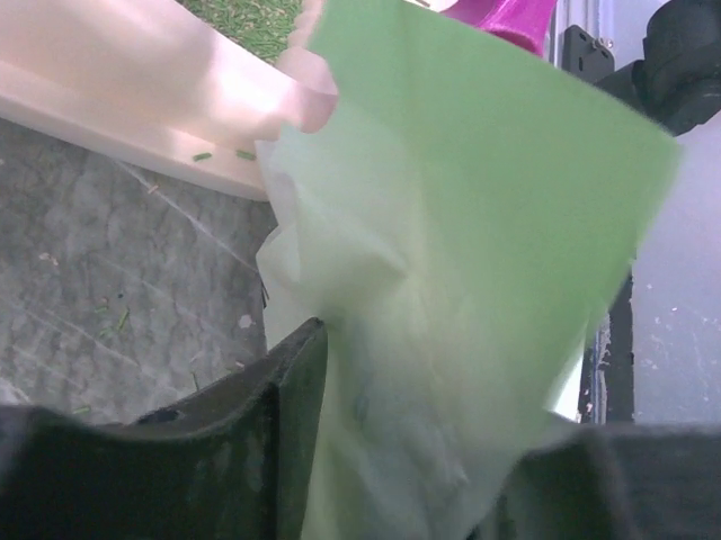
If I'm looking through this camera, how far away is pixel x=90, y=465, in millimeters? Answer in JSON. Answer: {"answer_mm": 42}
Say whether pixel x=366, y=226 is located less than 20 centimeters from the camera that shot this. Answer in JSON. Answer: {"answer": true}
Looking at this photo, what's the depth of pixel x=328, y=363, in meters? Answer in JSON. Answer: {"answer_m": 0.144}
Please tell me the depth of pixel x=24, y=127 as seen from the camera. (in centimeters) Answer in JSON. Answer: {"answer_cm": 23.4}
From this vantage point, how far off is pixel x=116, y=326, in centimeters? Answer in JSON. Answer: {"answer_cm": 23.6}
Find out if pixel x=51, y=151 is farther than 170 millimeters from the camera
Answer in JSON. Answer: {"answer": true}
